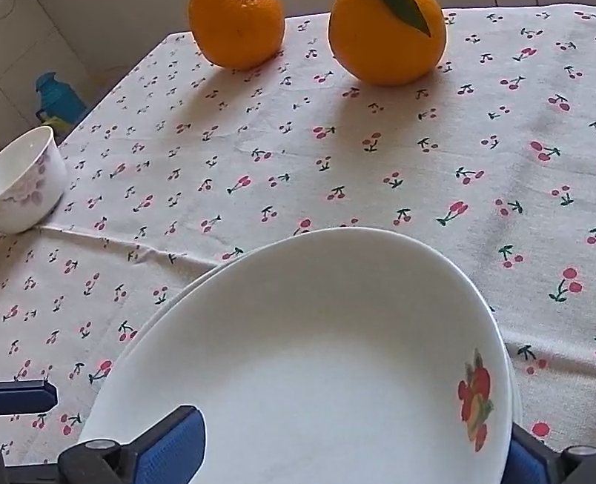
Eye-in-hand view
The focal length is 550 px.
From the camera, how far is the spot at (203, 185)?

about 38.0 cm

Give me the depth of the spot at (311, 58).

about 44.4 cm

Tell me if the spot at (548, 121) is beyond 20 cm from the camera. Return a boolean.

true

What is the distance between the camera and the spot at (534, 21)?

about 36.2 cm

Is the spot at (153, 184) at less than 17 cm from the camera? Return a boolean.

false

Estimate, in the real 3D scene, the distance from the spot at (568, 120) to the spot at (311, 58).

about 22.9 cm

